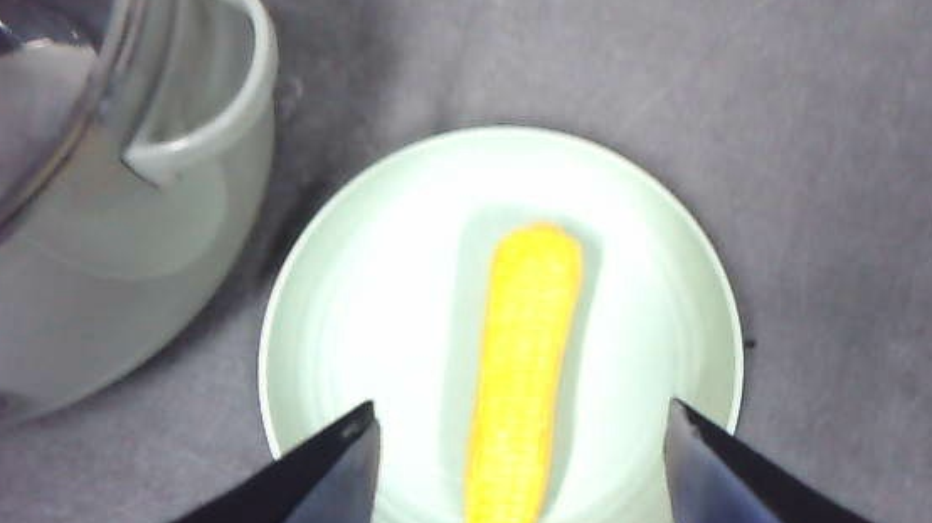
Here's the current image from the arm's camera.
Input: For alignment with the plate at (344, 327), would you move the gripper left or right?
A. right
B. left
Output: B.
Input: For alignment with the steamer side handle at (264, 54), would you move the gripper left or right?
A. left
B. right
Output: A.
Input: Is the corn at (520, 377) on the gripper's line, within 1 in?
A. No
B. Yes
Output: A.
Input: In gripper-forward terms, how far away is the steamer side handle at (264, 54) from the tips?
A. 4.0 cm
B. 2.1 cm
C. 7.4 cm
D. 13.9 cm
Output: D.
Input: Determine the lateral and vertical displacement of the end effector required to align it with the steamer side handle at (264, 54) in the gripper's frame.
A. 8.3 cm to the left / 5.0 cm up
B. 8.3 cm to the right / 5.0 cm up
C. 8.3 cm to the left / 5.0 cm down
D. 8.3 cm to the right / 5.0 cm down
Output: A.
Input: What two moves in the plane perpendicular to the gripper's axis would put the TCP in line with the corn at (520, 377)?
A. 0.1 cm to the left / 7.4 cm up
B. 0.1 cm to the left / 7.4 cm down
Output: B.
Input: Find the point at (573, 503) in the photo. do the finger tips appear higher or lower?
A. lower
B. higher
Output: B.
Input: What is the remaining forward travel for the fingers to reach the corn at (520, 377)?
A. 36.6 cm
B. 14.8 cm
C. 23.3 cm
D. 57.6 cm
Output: B.
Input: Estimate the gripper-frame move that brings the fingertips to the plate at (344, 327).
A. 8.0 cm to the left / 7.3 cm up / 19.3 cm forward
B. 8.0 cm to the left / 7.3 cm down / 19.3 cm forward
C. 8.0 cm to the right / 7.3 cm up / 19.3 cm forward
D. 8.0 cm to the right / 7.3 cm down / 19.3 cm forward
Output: B.
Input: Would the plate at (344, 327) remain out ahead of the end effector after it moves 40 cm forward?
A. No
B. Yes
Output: A.
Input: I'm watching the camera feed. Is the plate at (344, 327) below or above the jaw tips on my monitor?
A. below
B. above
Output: B.
